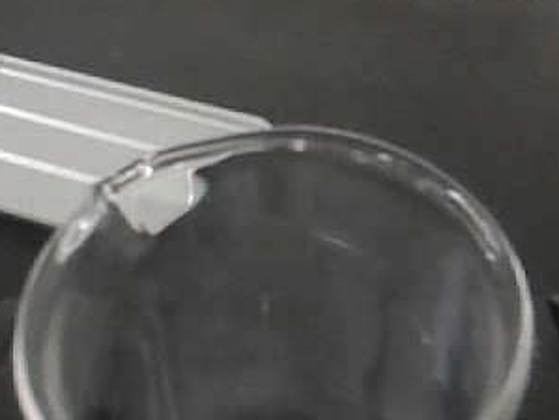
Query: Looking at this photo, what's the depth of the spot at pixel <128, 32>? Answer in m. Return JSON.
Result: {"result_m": 0.716}
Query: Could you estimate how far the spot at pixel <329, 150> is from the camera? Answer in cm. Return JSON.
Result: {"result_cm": 11.5}
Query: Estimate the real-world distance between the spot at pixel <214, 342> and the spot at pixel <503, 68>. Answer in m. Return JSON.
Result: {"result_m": 0.591}
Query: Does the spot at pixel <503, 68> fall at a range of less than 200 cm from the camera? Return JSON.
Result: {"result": true}
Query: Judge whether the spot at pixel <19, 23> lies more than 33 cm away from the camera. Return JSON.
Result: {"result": true}
